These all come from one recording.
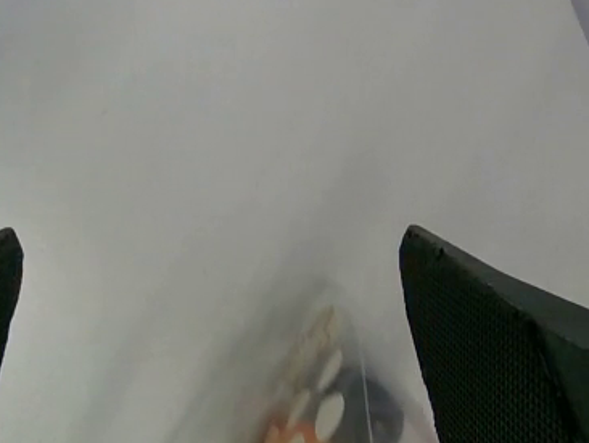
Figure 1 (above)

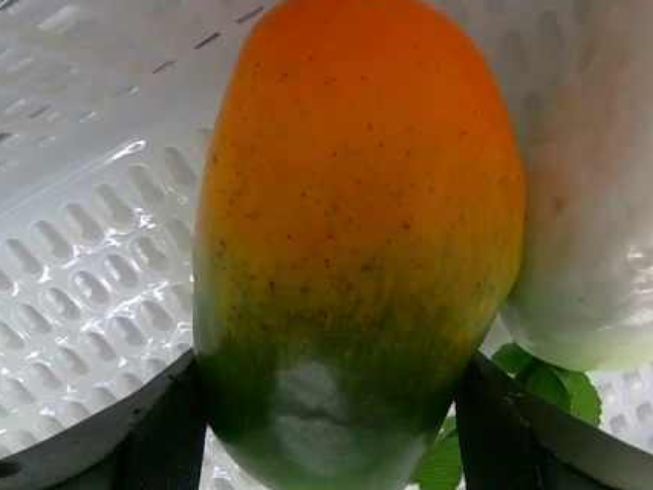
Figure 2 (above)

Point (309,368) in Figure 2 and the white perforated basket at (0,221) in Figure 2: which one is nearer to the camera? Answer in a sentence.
Comparing how far point (309,368) in Figure 2 and the white perforated basket at (0,221) in Figure 2 are from the camera, the nearer is point (309,368) in Figure 2.
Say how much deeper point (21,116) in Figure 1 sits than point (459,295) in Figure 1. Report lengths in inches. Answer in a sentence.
Relative to the camera, point (21,116) in Figure 1 is deeper than point (459,295) in Figure 1 by 7.2 in.
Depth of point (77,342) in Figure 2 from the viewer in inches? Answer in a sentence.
Looking through the camera, point (77,342) in Figure 2 is about 6.4 in away.
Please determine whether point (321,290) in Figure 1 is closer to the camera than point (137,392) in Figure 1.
nope
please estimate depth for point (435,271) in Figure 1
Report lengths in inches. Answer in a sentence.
Measured from the camera, point (435,271) in Figure 1 is 5.2 in away.
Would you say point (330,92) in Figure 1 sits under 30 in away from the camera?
yep
